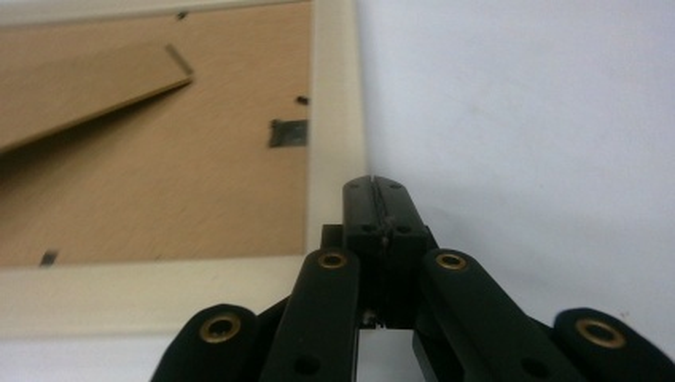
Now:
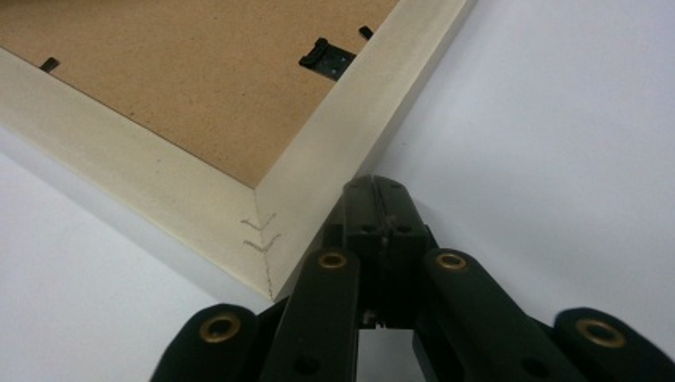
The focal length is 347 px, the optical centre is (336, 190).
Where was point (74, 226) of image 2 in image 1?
out of view
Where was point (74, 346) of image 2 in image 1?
out of view
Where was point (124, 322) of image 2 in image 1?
out of view
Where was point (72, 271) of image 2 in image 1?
out of view
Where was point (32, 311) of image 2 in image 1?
out of view
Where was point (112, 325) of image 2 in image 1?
out of view
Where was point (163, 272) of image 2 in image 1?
out of view
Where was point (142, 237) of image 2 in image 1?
out of view
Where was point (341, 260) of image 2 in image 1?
on the gripper
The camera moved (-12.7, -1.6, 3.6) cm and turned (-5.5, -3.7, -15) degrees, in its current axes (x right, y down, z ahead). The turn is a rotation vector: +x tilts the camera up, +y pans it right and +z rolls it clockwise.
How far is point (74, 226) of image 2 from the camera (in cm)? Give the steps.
In image 1: out of view, so can't triangulate
Depth by eye: about 11.7 cm
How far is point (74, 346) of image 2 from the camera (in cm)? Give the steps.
In image 1: out of view, so can't triangulate
Depth by eye: about 10.2 cm
